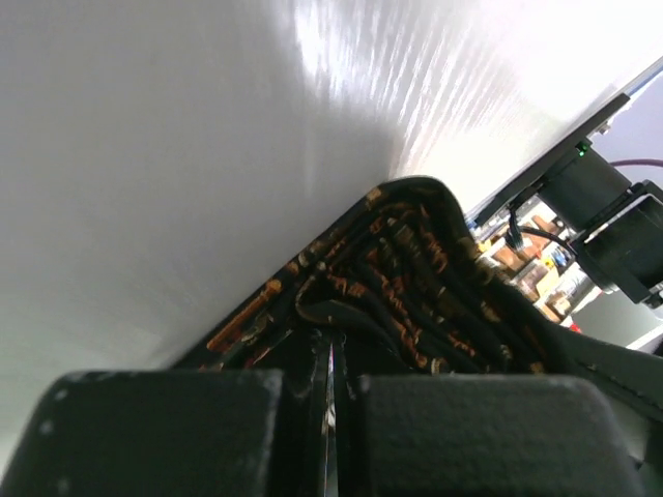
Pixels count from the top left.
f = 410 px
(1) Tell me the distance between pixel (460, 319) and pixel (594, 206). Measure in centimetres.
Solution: 31.1 centimetres
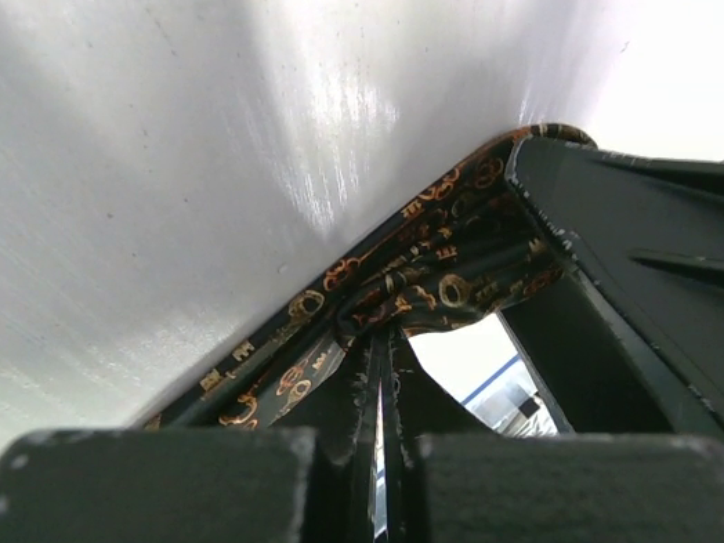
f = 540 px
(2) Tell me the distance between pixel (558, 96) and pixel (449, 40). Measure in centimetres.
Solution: 5.8 centimetres
